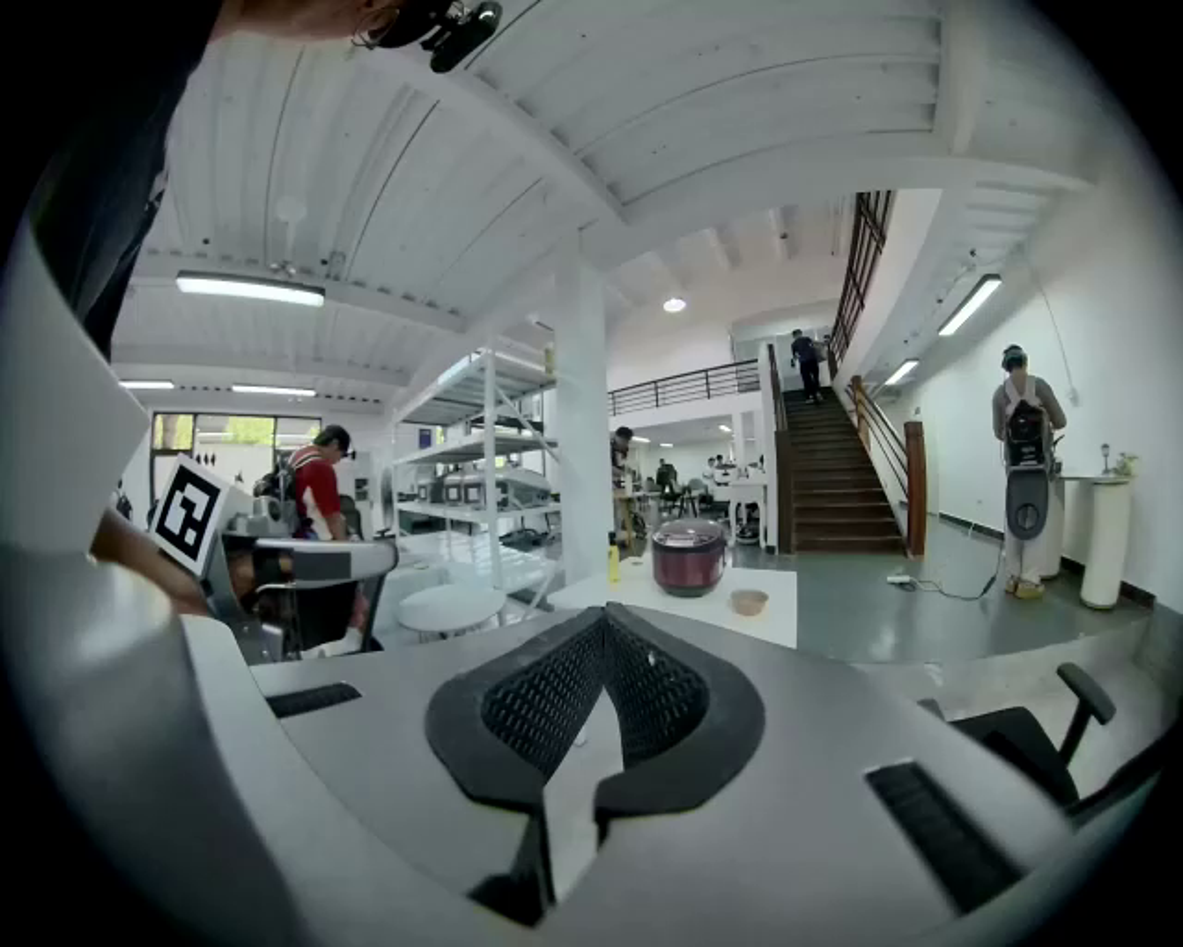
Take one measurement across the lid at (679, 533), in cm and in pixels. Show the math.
Real span ≈ 23.0 cm
Edge pixels: (655, 533), (721, 533)
Span in the image = 721 - 655 = 66 px
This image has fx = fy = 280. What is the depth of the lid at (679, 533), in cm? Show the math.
Distance = focal length * real span / span in the image = 280 * 23.0 / 66 = 97.6 cm
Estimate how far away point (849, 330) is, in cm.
348.2
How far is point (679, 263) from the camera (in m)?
5.967
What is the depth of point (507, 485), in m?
1.455
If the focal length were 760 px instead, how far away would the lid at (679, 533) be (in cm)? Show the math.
Distance = focal length * real span / span in the image = 760 * 23.0 / 66 = 264.8 cm
